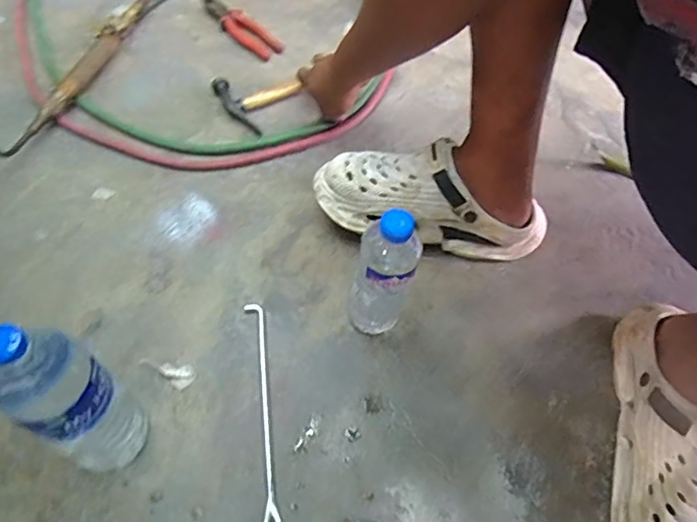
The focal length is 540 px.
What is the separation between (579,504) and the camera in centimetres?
57.7

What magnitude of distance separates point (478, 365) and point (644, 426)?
7.02 inches

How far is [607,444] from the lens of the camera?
60.8 cm

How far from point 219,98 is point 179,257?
0.943 ft

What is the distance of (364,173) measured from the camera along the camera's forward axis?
2.224ft

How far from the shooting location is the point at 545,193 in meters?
0.82

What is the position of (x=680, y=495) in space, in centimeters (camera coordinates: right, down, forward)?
(31.6, 22.4, 52.3)

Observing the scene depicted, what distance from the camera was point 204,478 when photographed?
0.57 metres

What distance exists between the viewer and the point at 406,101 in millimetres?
883

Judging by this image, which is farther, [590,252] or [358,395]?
[590,252]

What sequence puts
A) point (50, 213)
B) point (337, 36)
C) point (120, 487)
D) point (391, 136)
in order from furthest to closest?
point (337, 36) → point (391, 136) → point (50, 213) → point (120, 487)

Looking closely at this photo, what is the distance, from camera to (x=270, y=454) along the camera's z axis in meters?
0.57

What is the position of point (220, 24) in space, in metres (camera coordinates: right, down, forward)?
(-0.231, -0.427, 0.962)

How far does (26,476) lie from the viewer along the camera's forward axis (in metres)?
0.56

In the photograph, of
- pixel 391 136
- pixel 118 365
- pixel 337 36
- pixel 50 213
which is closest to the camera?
pixel 118 365

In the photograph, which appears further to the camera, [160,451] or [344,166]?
[344,166]

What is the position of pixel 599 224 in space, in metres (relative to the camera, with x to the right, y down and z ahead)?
(0.355, -0.052, 0.769)

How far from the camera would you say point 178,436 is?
1.925 feet

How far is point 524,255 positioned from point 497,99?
22.2 cm

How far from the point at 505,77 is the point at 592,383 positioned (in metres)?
0.37

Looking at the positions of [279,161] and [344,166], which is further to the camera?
[279,161]

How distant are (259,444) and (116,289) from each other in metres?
0.27

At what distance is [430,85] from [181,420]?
0.65 m
